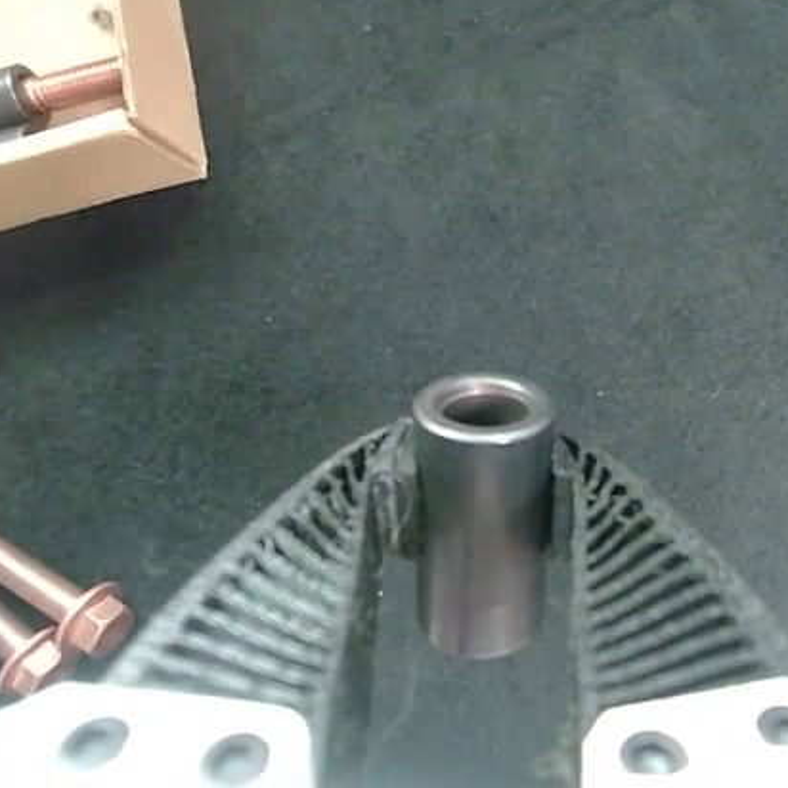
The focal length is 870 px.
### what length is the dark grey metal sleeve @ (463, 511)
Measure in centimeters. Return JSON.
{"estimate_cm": 4.1}

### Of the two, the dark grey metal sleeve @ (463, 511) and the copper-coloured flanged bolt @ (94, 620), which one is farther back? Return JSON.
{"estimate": "copper-coloured flanged bolt"}

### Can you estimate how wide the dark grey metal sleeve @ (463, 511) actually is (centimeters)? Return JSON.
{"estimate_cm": 1.8}

